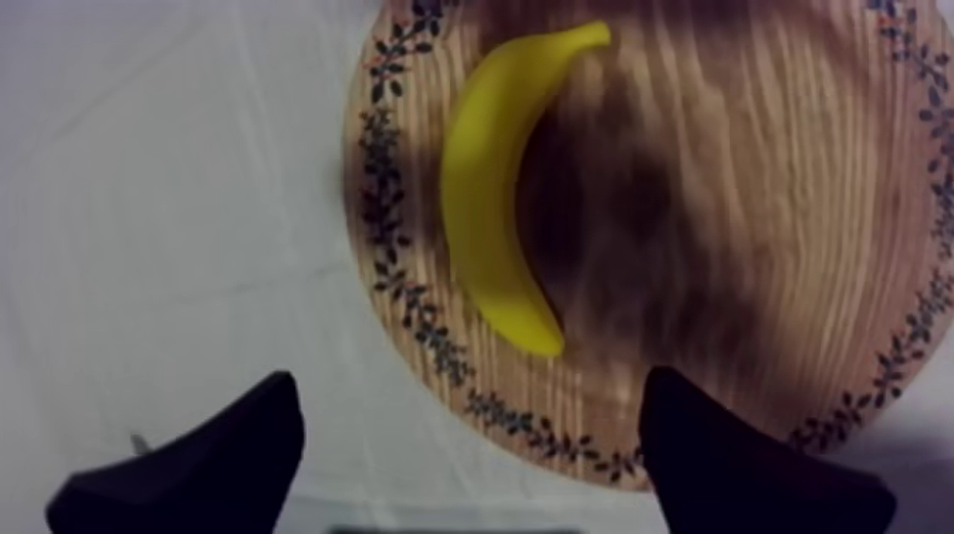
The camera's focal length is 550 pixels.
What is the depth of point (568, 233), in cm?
25.1
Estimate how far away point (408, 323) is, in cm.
28.3
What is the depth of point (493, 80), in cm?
20.8
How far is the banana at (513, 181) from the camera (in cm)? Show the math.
True span ≈ 12.9 cm
Edges: (491, 329), (536, 34)
Span in pixels = √((536 - 491)² + (329 - 34)²) = 298 px
Depth = focal length · true span / span in pixels = 550 · 12.9 / 298 = 23.8 cm
